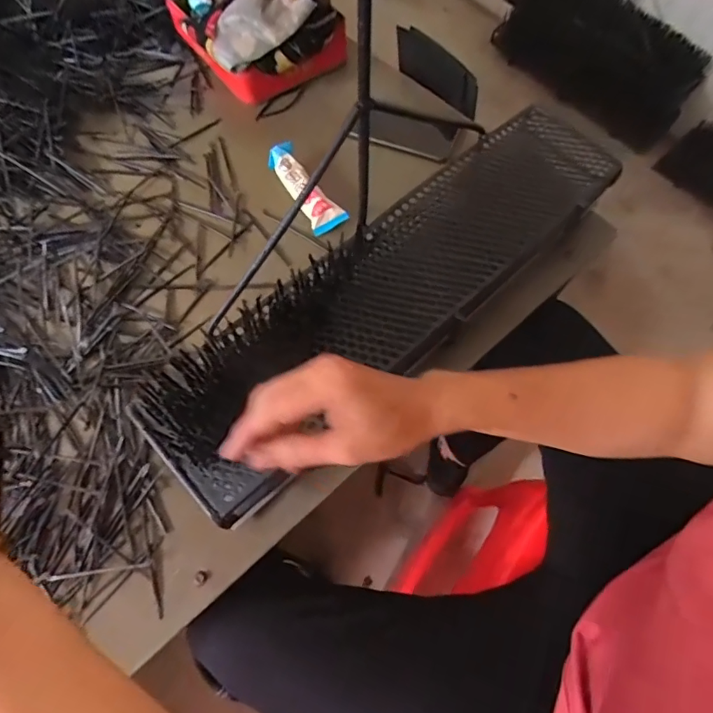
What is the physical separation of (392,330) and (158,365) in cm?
26.3

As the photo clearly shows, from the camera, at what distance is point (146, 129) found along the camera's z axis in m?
0.713

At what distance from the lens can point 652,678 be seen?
0.917 feet

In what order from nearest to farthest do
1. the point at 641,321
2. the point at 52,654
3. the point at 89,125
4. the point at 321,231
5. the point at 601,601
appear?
the point at 52,654
the point at 601,601
the point at 321,231
the point at 89,125
the point at 641,321

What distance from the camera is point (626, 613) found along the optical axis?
349 mm

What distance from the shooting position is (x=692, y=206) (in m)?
1.444

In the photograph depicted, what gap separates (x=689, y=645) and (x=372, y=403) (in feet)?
0.730

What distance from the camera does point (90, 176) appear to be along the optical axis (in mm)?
673

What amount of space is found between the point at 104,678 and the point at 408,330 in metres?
0.362

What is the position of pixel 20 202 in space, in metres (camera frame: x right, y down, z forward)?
(-0.447, -0.205, 0.647)

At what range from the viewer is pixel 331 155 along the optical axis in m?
0.417

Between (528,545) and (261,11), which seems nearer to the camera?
(528,545)

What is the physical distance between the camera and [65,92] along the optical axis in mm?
694

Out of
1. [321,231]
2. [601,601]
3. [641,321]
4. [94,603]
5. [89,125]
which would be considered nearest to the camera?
[601,601]

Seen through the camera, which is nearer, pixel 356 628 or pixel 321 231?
pixel 356 628

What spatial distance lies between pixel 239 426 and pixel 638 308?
126.6cm

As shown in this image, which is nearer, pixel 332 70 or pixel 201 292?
pixel 201 292

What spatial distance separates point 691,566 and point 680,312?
1.163 meters

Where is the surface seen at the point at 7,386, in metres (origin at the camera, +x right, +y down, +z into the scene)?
(-0.392, 0.034, 0.548)

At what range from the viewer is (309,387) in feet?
0.969

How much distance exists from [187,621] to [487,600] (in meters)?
0.289

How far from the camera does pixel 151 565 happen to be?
0.477 m

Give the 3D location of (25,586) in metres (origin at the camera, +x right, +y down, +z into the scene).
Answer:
(-0.175, 0.122, 0.257)
